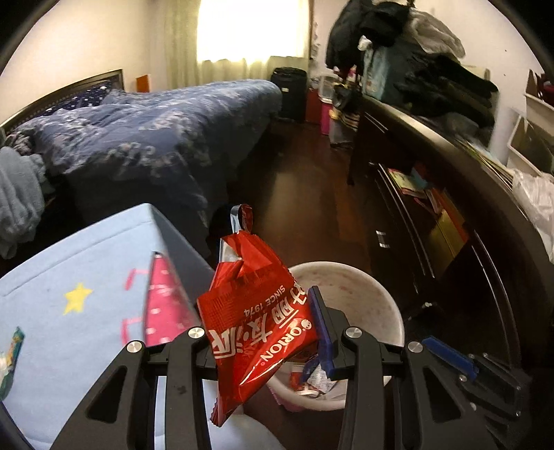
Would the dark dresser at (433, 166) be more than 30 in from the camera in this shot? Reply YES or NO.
NO
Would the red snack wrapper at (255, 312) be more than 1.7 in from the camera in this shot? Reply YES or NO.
YES
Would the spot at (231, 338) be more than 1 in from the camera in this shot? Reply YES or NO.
YES
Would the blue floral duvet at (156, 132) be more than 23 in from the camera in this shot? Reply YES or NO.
NO
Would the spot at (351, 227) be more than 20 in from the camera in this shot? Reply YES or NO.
YES
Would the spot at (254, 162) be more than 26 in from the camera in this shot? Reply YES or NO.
YES
